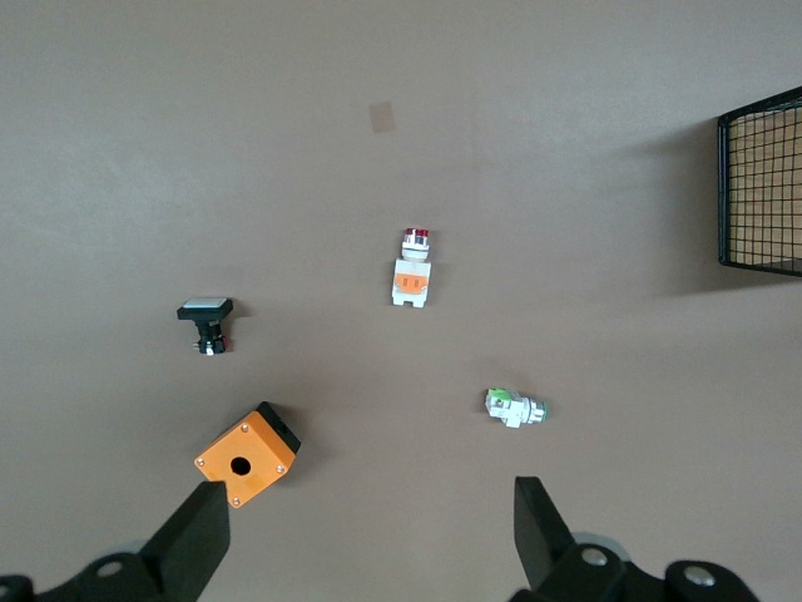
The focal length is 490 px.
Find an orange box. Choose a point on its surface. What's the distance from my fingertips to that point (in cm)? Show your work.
Where the fingertips would meet: pixel (374, 490), depth ≈ 16.4 cm
Orange box: pixel (255, 452), depth ≈ 51.3 cm
Forward = object depth − fingertip depth = 51.3 − 16.4 = 34.9 cm
Right of the fingertips ≈ -14.9 cm
Down from the fingertips ≈ 9.2 cm
Total distance = √(forward² + right² + down²) = √(34.9² + (-14.9)² + 9.2²) = 39.0 cm
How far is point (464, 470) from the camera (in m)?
0.580
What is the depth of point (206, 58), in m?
0.503
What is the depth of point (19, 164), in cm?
52.9
